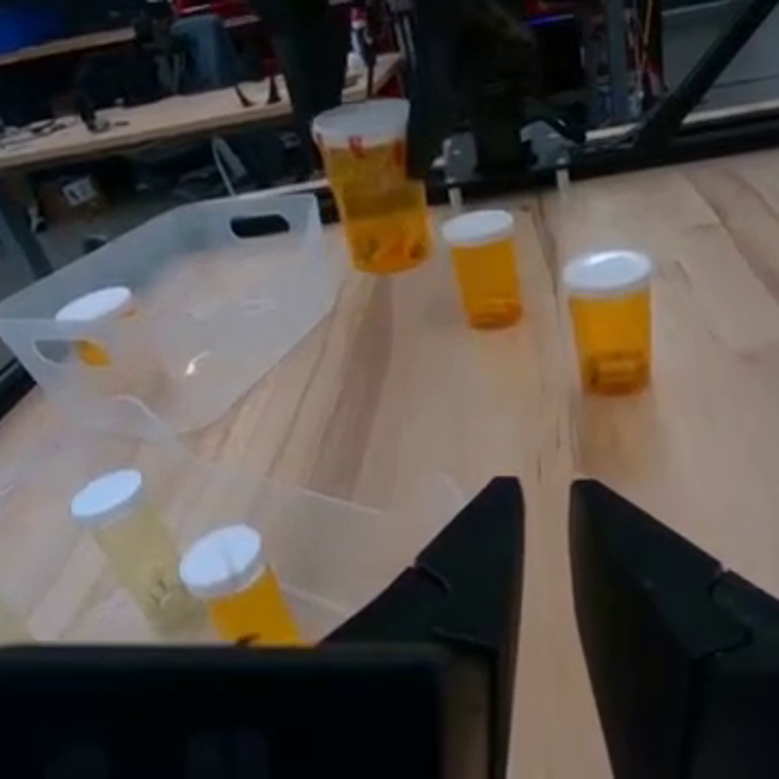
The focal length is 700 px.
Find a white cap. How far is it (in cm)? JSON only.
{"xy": [219, 565], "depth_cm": 22.0}
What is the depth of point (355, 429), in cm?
39.2
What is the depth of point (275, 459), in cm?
37.9
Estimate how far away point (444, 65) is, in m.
0.274
